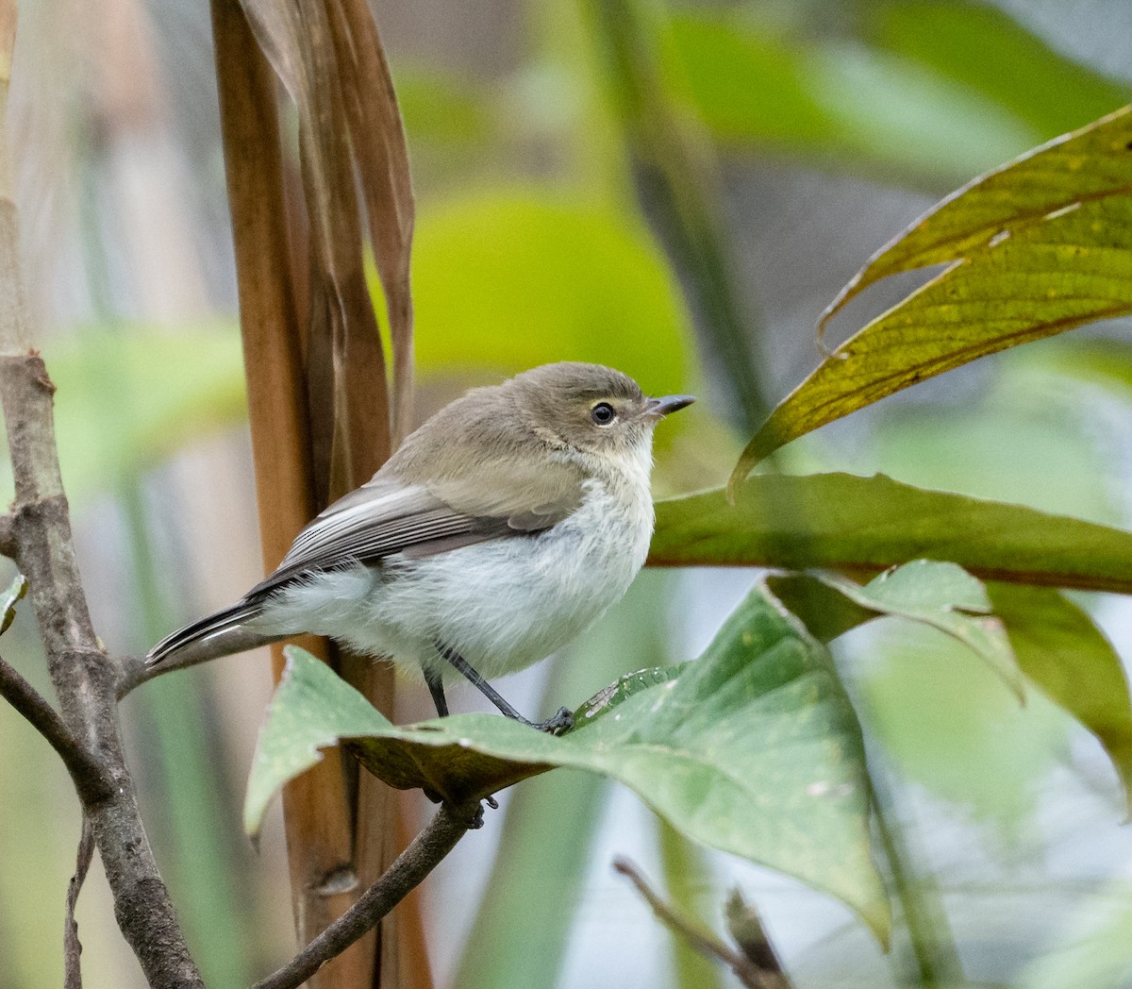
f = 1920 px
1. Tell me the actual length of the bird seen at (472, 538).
The longest measurement of the bird seen at (472, 538) is around 100 millimetres.
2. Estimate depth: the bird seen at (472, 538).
From the lens, the bird seen at (472, 538) is about 321 millimetres away.
